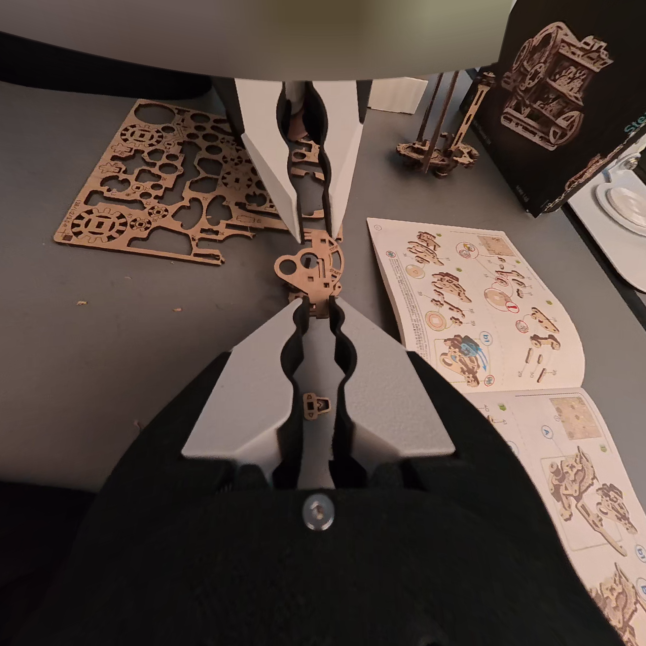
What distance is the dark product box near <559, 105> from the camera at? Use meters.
0.247
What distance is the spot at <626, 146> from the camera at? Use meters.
0.227
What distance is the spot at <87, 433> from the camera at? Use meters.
0.128
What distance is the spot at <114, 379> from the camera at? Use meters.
0.140
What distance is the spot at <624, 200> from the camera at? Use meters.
0.318
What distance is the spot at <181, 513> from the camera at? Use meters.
0.050
